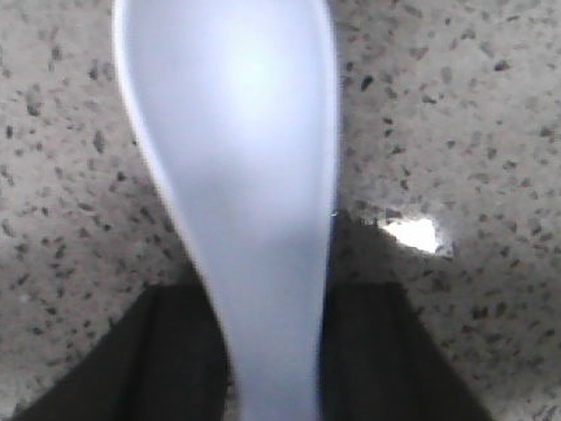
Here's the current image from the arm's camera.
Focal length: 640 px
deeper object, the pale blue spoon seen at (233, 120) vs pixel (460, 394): The pale blue spoon seen at (233, 120).
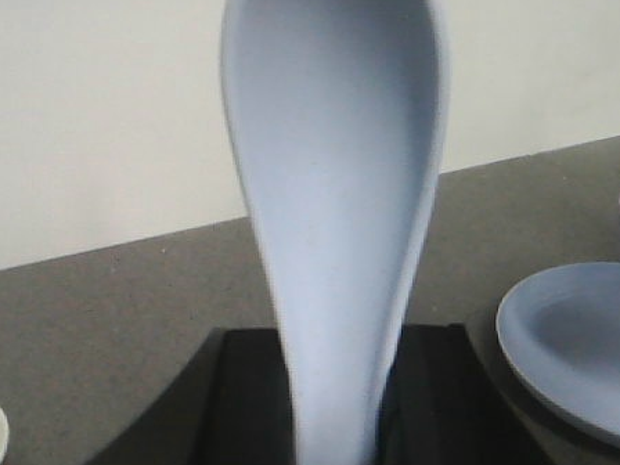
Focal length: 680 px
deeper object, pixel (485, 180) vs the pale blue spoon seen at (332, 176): Pixel (485, 180).
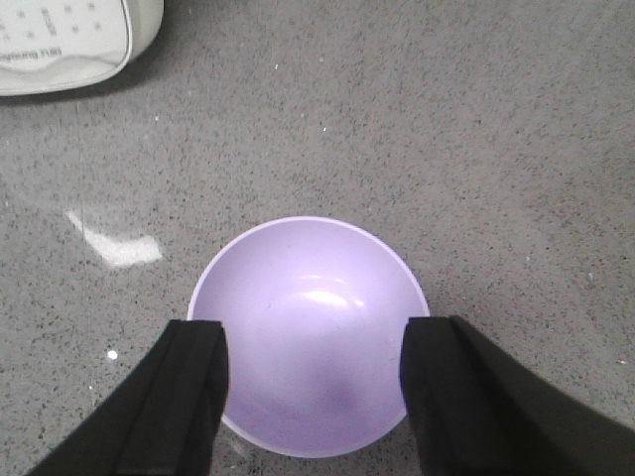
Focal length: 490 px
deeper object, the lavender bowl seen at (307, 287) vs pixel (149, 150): Pixel (149, 150).
